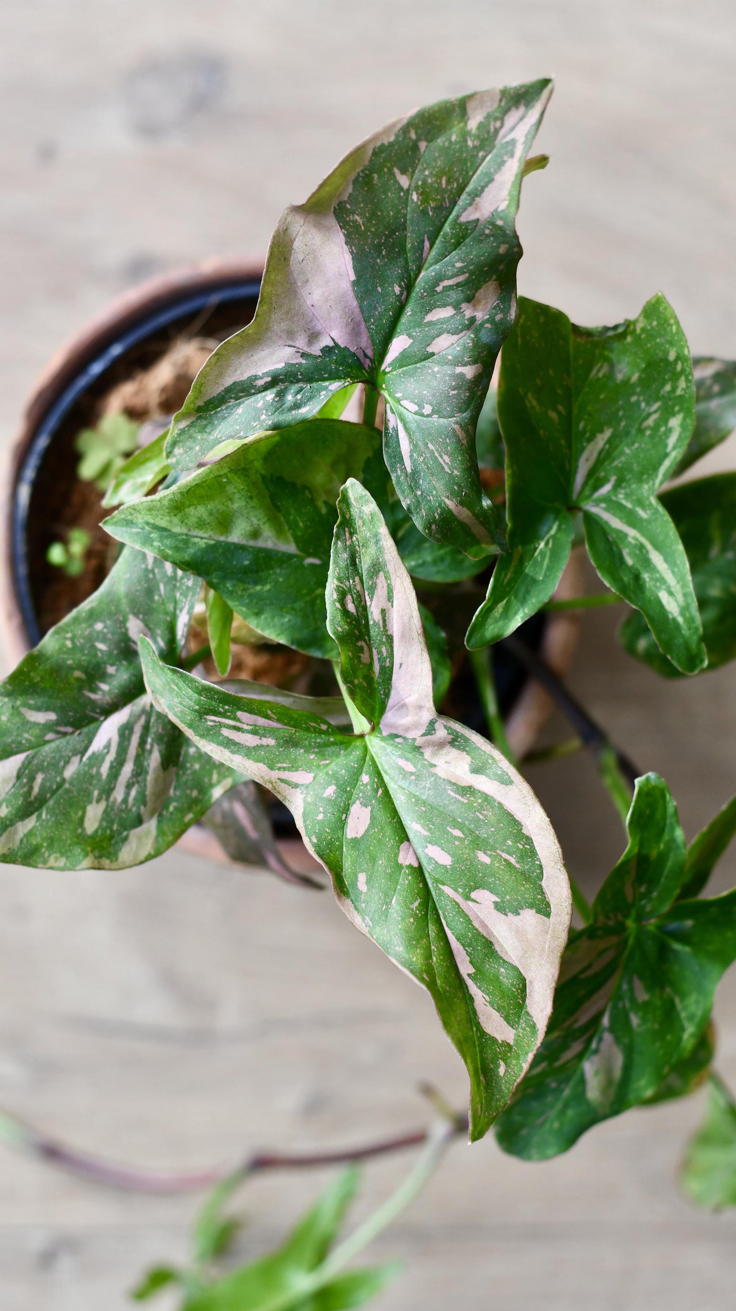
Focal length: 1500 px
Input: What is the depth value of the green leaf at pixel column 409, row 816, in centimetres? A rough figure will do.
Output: 25
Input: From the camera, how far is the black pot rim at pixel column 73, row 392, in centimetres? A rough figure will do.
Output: 35
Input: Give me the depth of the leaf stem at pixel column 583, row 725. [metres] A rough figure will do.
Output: 0.34
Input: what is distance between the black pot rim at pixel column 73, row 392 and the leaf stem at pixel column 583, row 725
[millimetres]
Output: 143
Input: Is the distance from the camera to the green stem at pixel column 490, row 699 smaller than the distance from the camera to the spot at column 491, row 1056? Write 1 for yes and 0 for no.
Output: 0
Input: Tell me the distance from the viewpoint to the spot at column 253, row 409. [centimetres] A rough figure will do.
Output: 26
